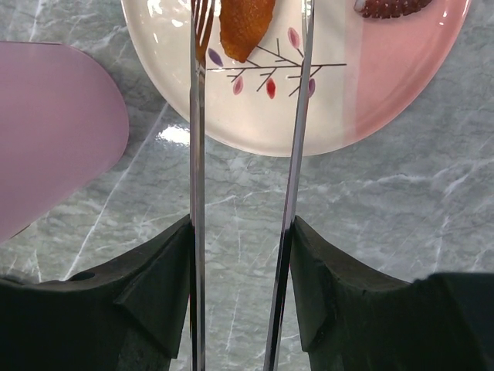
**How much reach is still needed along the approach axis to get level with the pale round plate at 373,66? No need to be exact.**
4 inches

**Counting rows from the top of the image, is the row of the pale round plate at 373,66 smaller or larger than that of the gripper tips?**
smaller

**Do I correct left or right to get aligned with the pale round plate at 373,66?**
right

